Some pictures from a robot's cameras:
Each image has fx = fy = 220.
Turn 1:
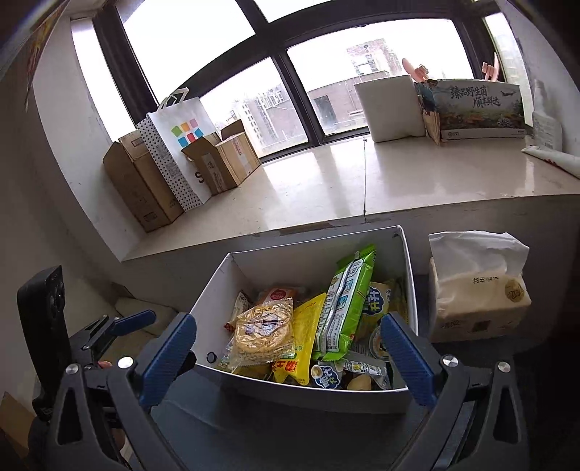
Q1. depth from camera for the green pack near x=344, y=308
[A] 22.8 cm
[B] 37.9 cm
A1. [A] 22.8 cm

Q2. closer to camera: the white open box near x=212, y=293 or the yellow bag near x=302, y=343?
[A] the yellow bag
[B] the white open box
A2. [A] the yellow bag

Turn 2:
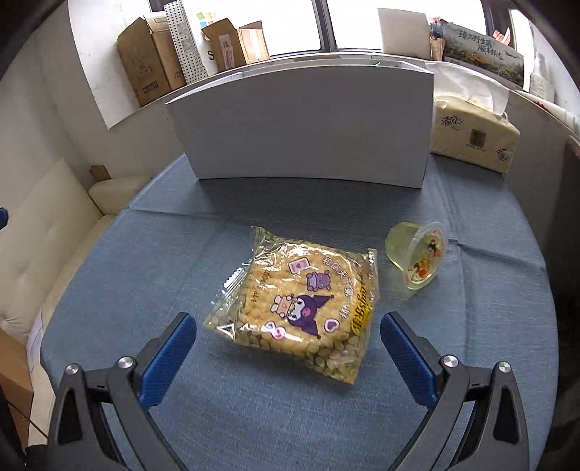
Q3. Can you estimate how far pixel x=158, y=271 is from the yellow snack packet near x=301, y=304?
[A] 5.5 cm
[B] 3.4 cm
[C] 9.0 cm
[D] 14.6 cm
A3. [D] 14.6 cm

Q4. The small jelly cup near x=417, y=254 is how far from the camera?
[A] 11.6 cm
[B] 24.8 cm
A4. [A] 11.6 cm

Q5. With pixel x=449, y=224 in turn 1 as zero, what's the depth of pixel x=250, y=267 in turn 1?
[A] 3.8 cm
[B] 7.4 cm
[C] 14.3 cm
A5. [C] 14.3 cm

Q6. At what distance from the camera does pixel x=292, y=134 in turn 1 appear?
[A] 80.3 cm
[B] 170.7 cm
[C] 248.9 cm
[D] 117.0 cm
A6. [A] 80.3 cm

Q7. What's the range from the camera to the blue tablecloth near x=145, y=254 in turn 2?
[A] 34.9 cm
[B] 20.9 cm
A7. [B] 20.9 cm

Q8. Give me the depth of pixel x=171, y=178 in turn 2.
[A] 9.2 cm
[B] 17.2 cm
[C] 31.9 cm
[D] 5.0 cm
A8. [C] 31.9 cm

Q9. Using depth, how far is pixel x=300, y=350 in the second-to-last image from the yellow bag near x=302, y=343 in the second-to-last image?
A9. 0.9 cm

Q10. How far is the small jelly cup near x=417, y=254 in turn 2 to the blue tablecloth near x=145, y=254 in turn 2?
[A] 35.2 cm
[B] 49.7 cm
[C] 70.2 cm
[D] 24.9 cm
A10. [D] 24.9 cm

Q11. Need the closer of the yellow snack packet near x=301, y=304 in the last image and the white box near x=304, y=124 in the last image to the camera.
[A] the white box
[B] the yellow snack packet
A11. [B] the yellow snack packet

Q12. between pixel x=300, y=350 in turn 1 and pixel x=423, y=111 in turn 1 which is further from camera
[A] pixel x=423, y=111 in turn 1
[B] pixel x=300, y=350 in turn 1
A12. [A] pixel x=423, y=111 in turn 1

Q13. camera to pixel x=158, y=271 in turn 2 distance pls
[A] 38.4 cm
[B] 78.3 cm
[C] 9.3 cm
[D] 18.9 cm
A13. [D] 18.9 cm

